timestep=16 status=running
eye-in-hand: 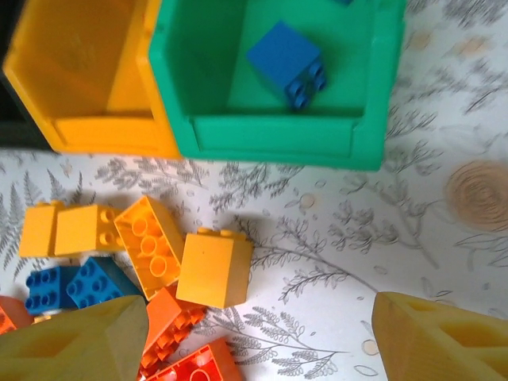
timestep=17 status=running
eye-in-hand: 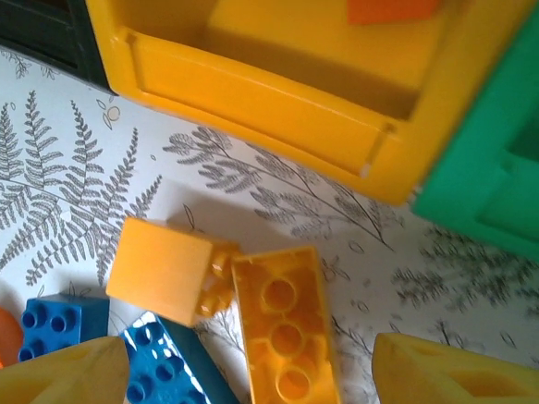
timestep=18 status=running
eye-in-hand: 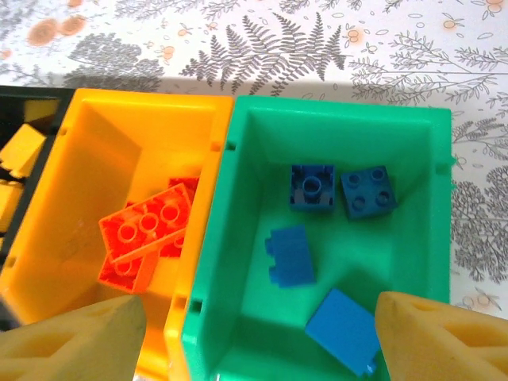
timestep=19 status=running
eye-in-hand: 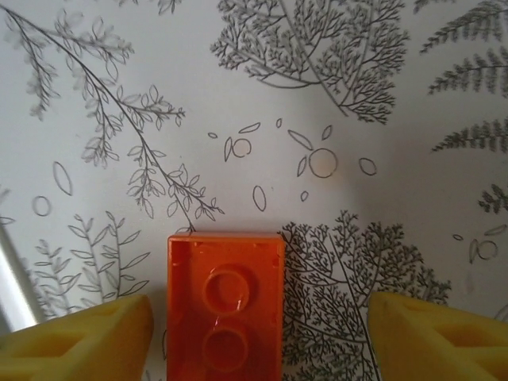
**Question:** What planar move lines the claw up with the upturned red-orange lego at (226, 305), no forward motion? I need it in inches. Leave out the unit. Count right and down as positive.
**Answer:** -0.4, -0.2

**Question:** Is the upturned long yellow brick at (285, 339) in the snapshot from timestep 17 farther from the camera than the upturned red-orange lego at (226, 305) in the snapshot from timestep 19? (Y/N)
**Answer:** Y.

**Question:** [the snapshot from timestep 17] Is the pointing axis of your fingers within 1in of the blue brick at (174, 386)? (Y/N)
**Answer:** N.

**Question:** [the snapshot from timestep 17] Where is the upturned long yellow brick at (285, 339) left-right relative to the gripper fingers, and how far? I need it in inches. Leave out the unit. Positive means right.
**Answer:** 0.5

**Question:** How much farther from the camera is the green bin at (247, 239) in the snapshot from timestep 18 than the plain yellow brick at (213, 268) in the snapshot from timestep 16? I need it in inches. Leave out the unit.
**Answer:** 1.5

